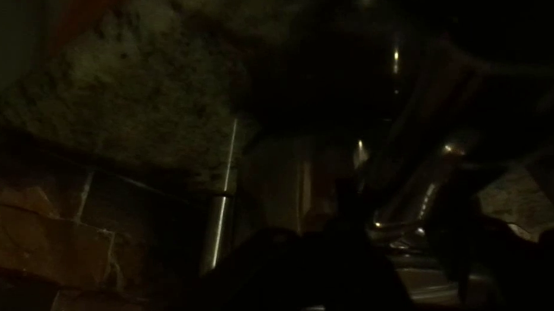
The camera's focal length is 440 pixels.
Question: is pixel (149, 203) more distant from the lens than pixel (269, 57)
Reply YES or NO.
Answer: YES

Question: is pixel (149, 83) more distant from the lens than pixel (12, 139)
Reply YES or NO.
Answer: NO

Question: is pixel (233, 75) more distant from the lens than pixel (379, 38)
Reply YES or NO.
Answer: YES

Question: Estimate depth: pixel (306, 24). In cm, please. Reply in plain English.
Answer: Its depth is about 19.2 cm.

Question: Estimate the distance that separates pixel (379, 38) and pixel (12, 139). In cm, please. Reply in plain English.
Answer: Best guess: 29.0 cm.

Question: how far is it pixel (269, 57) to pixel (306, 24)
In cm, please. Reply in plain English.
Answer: Best guess: 3.1 cm.

